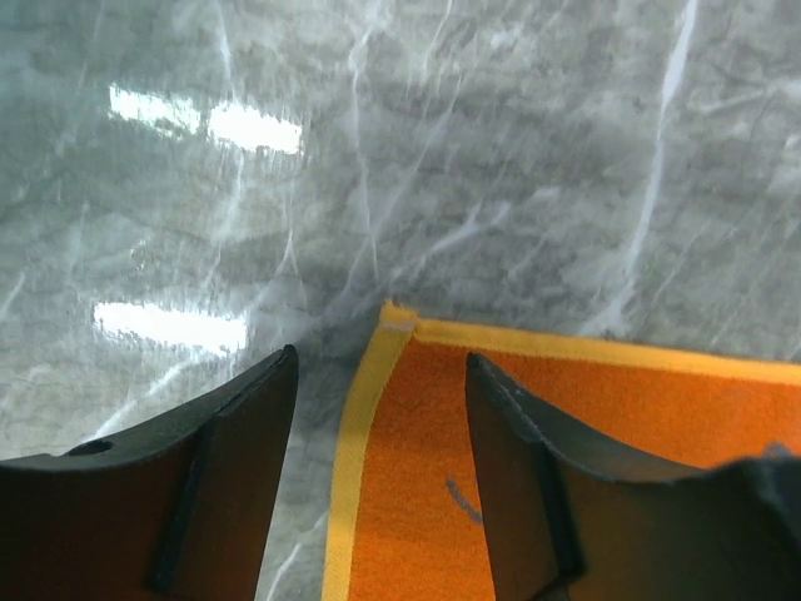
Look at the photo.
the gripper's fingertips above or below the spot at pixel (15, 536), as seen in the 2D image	above
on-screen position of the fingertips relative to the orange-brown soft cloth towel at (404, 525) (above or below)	above
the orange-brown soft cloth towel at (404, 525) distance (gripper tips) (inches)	2.6
